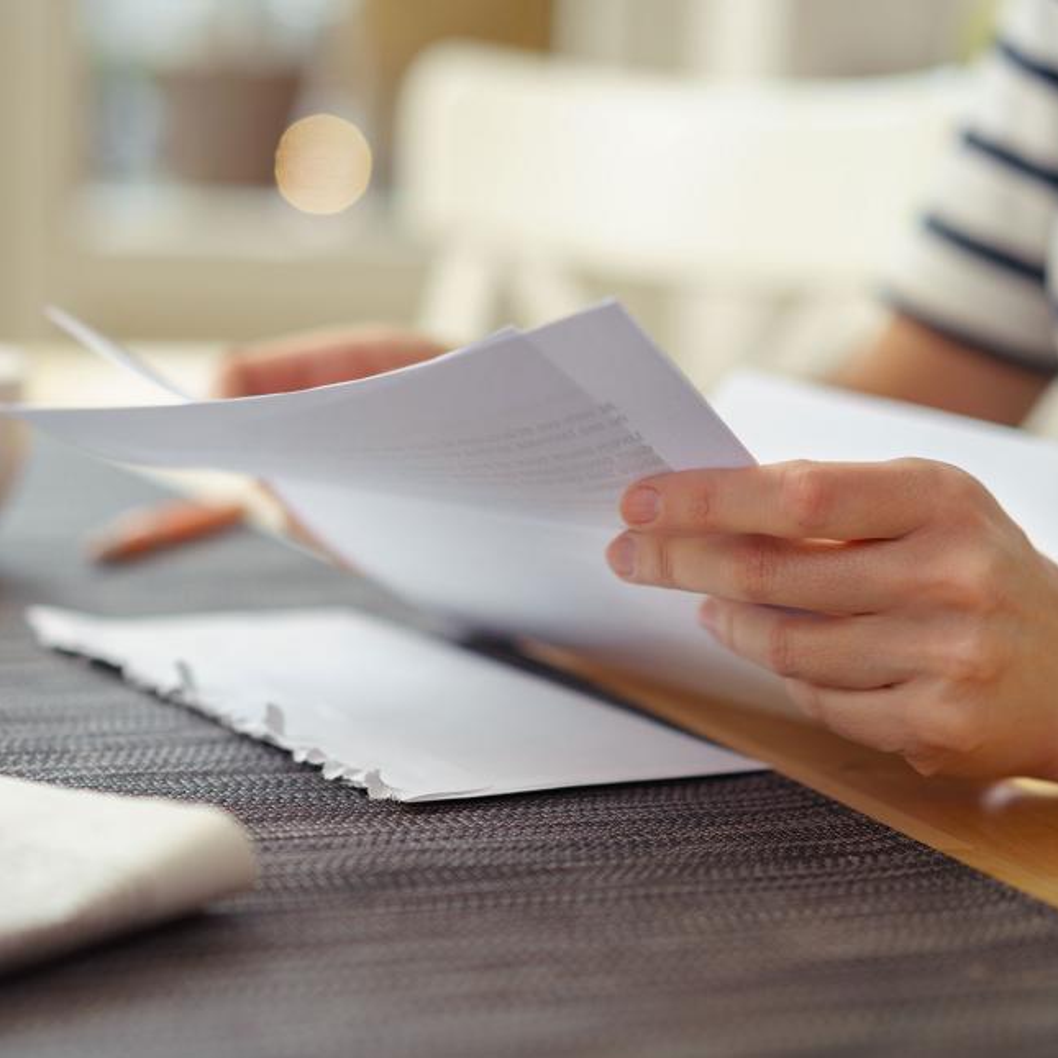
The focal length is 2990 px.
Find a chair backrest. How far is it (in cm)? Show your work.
Pixel: (656, 174)
Edges: (402, 179), (932, 174)
Size in the image = sqrt((932 - 402)**2 + (179 - 174)**2) = 530 px
Real size ~ 35.8 cm
Depth = focal length * real size / size in the image = 2990 * 35.8 / 530 = 202.0 cm
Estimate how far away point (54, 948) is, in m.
0.637
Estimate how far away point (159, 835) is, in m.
0.663
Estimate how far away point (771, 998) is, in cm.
64.4
